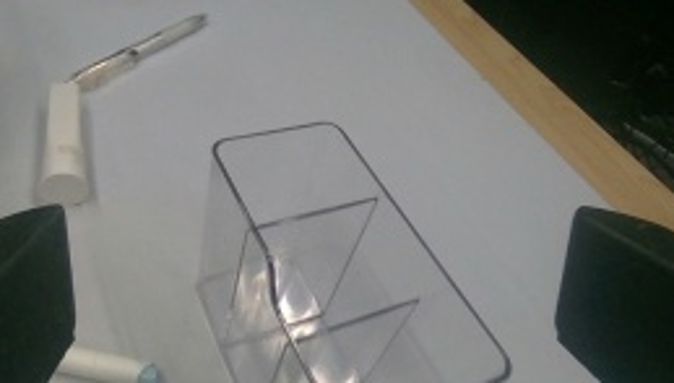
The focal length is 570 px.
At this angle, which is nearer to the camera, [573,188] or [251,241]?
[251,241]

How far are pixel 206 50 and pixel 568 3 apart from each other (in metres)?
1.37

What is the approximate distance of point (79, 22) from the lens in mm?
426

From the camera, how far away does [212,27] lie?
0.47m

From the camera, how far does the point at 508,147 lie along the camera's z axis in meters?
0.46

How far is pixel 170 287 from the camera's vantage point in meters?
0.29

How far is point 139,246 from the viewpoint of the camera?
30.4 cm

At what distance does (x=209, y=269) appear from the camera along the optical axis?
0.875 feet

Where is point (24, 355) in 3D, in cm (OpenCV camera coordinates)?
(-4.0, 2.1, 6.7)

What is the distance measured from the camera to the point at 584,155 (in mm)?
509

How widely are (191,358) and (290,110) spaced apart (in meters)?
0.21

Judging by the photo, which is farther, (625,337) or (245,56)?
(245,56)

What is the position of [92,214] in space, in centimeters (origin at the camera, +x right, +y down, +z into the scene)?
(-14.0, 1.3, 30.8)

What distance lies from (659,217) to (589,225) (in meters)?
0.44

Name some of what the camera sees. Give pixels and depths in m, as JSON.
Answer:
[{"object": "organizer", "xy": [337, 285], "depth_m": 0.286}]

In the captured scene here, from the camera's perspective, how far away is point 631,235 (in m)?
0.08

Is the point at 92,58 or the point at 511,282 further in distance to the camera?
the point at 92,58

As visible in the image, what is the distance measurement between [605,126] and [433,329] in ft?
5.85
